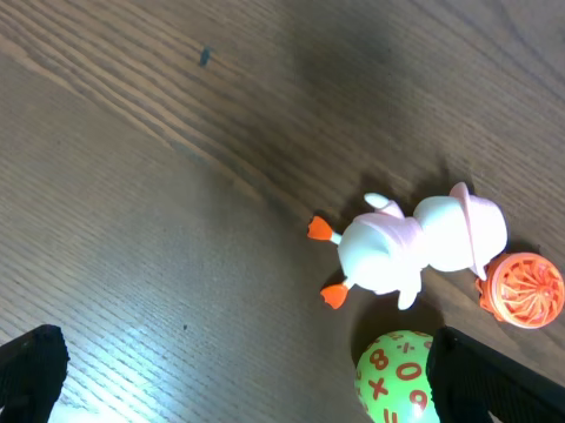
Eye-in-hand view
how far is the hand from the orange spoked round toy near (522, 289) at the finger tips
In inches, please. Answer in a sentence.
The distance separating the orange spoked round toy near (522, 289) from the fingertips is 10.1 in.

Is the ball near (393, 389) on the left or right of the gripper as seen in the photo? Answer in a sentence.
In the photo, the ball near (393, 389) is found to the right of the gripper.

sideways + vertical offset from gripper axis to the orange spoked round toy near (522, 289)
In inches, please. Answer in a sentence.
The sideways and vertical offset from the gripper's axis to the orange spoked round toy near (522, 289) is 7.7 in to the right and 3.6 in down.

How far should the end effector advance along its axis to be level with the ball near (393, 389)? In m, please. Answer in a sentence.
The along-axis distance from the fingertips to the ball near (393, 389) works out to 0.080 m.

